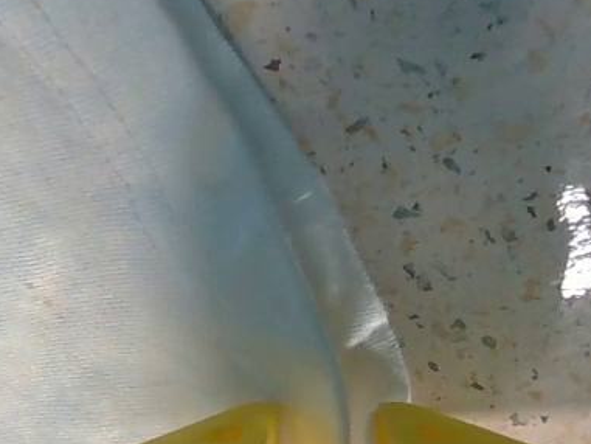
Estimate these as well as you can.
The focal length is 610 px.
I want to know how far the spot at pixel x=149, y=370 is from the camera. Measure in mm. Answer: 102 mm
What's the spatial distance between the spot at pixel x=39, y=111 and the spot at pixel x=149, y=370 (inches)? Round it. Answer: 2 in
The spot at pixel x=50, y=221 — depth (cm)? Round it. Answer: 9 cm
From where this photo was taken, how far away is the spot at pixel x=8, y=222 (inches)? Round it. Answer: 4 in
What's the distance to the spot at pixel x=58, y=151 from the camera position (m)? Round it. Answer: 0.09 m
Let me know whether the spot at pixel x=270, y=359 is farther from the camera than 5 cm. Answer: Yes
